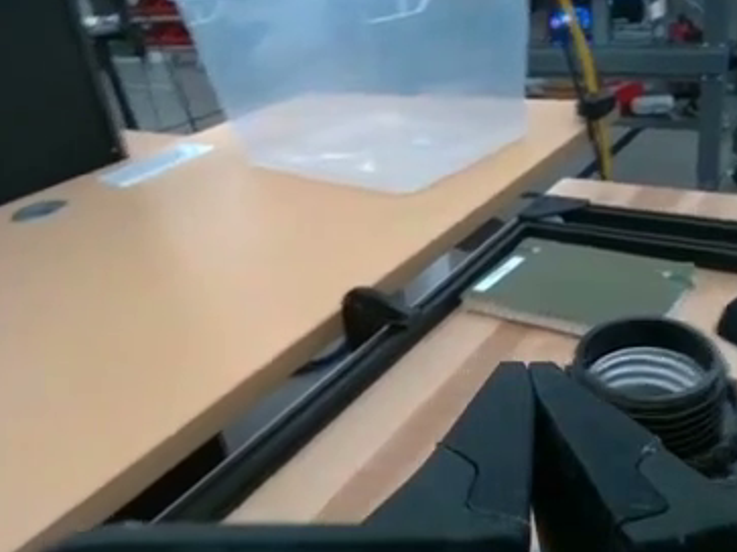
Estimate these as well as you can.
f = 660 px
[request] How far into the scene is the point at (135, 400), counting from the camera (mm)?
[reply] 537 millimetres.
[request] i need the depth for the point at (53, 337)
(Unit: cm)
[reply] 66.2 centimetres.
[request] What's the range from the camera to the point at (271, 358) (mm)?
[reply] 552 millimetres.
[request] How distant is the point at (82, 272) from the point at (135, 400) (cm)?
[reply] 30.6 centimetres.
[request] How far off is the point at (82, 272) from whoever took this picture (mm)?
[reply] 791 millimetres.
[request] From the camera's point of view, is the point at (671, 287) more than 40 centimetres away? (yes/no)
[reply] Yes.
